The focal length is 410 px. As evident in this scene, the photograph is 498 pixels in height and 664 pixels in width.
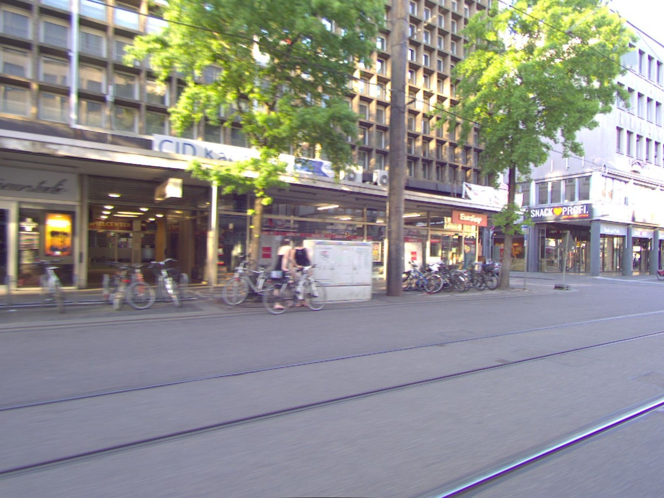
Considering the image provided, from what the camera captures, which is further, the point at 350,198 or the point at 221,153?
the point at 350,198

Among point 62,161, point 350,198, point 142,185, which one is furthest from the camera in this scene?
point 350,198

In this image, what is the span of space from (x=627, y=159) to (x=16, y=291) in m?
38.4

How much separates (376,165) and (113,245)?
2062 centimetres

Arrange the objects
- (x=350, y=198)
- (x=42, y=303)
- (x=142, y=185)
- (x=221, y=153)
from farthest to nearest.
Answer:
(x=350, y=198) > (x=142, y=185) > (x=221, y=153) > (x=42, y=303)

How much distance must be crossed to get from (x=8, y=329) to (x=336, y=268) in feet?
23.7

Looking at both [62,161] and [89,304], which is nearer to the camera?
[89,304]

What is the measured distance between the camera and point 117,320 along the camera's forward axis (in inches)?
300

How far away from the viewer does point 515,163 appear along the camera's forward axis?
15.1m

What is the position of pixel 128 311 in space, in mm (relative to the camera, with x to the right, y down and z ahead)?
(-4298, 1262, 8563)

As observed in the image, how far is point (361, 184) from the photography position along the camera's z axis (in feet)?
49.4

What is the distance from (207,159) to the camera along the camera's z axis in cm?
1141

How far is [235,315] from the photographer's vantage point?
8466 mm

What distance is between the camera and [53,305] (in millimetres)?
8699

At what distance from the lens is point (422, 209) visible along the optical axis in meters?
21.5

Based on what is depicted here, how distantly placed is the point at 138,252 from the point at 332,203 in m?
18.3

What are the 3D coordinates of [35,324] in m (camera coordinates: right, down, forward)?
(-5.13, 1.26, 7.02)

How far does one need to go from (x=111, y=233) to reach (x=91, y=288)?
19.4 metres

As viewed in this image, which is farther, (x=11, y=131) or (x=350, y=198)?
(x=350, y=198)

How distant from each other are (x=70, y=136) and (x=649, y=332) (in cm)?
1492

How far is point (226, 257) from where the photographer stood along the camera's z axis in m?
17.2

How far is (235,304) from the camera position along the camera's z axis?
9.62 m

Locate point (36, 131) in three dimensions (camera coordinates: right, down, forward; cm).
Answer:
(-817, -312, 1125)
